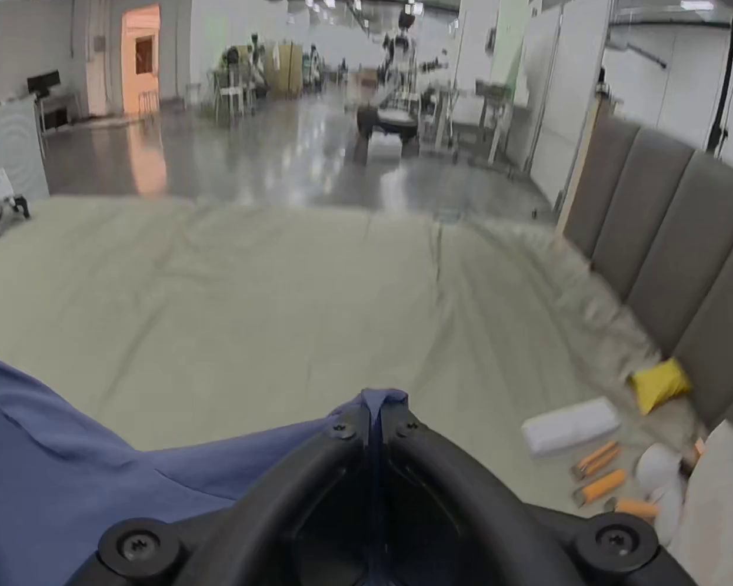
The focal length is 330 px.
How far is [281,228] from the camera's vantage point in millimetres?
696

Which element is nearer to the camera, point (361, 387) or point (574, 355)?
point (361, 387)

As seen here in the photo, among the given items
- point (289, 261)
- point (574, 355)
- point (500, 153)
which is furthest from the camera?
point (500, 153)

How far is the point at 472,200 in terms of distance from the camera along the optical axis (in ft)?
7.627

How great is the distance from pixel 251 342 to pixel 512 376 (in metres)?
0.359

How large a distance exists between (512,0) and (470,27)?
70.75 inches

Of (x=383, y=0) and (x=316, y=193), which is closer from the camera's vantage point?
(x=316, y=193)

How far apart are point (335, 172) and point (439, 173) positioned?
936mm

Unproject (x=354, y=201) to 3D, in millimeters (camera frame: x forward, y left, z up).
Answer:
(2108, 81, 593)

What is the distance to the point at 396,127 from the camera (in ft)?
10.813

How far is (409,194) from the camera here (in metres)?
2.286

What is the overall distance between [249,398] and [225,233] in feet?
1.366

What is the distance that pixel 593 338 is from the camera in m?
0.478

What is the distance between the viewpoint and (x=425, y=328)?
491mm

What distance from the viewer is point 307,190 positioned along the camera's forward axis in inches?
87.69

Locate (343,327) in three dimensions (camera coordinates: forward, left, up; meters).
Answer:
(0.482, 0.033, -0.049)

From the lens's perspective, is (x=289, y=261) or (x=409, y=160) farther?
(x=409, y=160)

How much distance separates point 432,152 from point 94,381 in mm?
3504

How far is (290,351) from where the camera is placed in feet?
1.432

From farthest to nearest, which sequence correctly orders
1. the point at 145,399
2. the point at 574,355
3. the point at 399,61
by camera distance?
the point at 399,61 > the point at 574,355 > the point at 145,399

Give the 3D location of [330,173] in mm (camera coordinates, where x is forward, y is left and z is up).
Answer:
(2542, 290, 948)

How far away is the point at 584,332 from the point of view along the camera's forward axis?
0.490m

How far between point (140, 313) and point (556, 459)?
608mm
